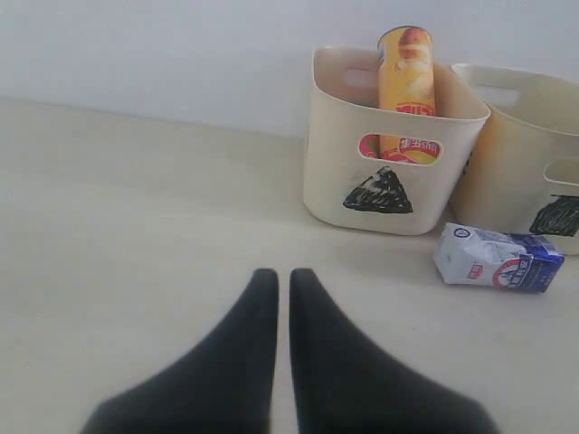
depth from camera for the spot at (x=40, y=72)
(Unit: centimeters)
57 centimeters.

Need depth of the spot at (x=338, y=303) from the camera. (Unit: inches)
13 inches.

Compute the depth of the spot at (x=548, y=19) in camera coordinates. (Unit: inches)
20 inches.

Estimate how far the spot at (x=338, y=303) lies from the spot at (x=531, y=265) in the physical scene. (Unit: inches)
6 inches.

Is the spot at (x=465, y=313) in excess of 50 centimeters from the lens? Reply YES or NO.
NO.

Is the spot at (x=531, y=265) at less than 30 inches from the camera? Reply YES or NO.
YES.

